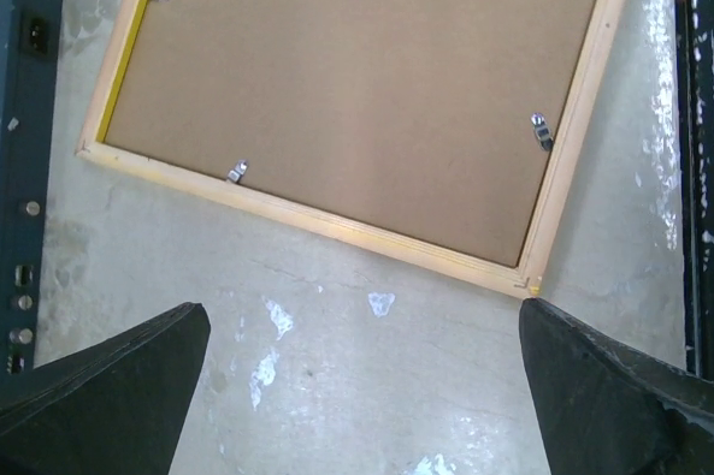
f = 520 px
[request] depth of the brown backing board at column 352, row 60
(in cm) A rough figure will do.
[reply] ~35 centimeters
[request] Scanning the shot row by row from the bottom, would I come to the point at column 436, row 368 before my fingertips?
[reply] Yes
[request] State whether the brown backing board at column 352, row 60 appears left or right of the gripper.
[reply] Left
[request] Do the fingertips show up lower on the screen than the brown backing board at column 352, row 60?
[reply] Yes
